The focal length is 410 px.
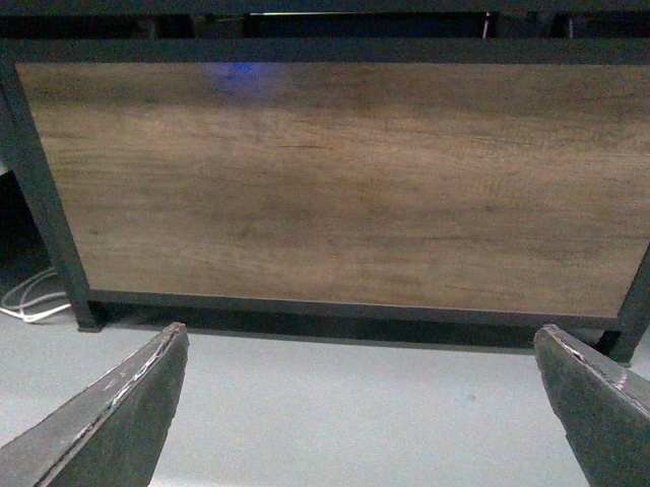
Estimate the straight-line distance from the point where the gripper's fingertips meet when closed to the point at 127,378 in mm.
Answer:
51

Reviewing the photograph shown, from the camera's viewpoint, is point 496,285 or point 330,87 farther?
point 496,285

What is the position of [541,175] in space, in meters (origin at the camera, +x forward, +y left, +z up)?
(0.564, -0.305, 0.103)

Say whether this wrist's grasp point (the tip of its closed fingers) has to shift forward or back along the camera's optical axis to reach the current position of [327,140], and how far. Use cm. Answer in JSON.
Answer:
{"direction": "forward", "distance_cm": 46.3}

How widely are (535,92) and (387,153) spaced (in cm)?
20.0

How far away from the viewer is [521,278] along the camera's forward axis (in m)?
0.659

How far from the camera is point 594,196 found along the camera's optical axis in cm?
57.5

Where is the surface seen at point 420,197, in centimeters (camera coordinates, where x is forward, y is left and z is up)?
(59.9, -14.2, 7.6)

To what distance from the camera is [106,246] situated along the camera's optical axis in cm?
69.4

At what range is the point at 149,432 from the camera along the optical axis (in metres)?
0.082

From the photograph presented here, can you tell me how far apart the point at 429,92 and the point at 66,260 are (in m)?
0.669

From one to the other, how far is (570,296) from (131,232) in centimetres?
74.1

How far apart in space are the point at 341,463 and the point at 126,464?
1.963 ft

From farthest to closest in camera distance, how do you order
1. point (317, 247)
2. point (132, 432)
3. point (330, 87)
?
1. point (317, 247)
2. point (330, 87)
3. point (132, 432)

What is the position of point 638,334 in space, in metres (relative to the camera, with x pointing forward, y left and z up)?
(0.699, -0.547, -0.150)

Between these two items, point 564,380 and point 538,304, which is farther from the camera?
point 538,304

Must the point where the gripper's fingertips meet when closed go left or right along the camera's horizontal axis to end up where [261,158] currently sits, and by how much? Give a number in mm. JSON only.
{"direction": "left", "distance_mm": 100}

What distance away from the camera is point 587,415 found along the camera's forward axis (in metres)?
0.083

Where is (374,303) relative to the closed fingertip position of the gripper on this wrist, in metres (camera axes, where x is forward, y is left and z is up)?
(0.618, -0.079, -0.076)

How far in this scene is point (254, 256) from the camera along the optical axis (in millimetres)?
681

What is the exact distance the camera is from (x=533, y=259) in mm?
639

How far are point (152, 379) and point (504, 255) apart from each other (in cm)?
64.3

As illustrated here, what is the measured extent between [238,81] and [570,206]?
0.501m

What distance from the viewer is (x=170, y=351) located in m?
0.089

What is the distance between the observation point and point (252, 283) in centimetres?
71.5

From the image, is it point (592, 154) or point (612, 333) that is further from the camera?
point (612, 333)

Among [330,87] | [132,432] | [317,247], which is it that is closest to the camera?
[132,432]
